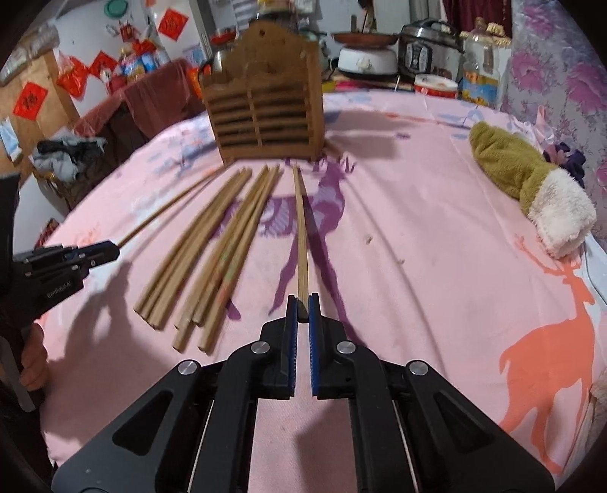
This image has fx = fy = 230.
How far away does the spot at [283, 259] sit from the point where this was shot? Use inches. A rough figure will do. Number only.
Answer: 7
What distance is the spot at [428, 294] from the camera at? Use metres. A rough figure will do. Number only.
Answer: 0.14
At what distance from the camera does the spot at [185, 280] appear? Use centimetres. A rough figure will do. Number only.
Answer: 17
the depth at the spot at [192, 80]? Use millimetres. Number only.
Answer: 1517
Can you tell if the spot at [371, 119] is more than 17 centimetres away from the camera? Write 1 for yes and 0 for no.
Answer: 1
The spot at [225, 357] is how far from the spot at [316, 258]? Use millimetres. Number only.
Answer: 95
